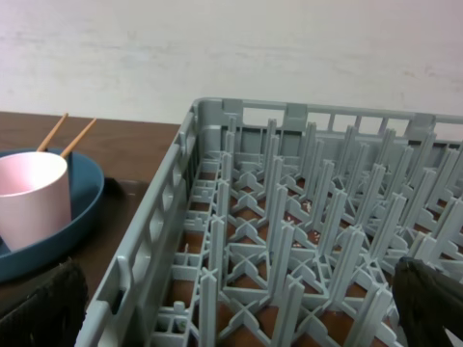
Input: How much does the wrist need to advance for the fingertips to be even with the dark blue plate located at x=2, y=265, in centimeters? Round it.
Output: 12 centimeters
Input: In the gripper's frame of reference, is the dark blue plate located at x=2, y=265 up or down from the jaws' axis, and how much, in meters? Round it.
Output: 0.10 meters down
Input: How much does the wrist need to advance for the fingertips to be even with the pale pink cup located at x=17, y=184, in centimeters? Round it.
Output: 20 centimeters
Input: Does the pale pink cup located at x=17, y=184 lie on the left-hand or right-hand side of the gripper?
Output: left
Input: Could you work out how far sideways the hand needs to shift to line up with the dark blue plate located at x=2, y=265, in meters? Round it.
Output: 0.19 meters to the left
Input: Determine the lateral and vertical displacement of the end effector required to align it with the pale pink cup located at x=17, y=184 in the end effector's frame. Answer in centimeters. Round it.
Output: 21 centimeters to the left, 7 centimeters down
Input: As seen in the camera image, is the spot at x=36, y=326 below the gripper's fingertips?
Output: yes
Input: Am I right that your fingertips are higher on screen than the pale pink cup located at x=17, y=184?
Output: no
